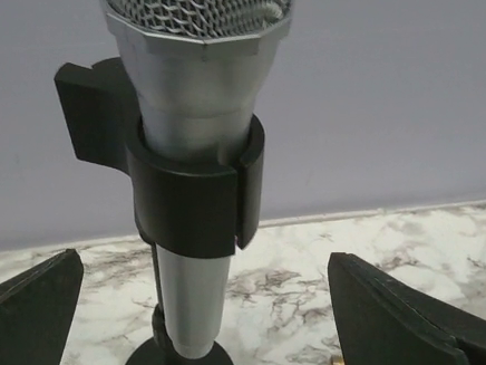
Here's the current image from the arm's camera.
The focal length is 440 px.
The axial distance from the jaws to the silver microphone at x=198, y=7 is 1.8 cm.
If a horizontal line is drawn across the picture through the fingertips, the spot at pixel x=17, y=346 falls below it.
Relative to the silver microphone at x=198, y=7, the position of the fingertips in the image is lower.
